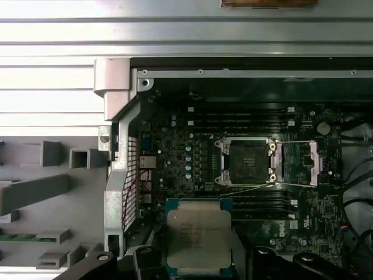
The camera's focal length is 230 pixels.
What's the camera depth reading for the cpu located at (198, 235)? 15.2 cm
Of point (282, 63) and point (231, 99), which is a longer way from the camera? point (231, 99)
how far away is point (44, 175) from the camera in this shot 36.9 cm
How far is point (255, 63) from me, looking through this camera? 20.5 cm
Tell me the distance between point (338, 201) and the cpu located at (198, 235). 29.7 cm
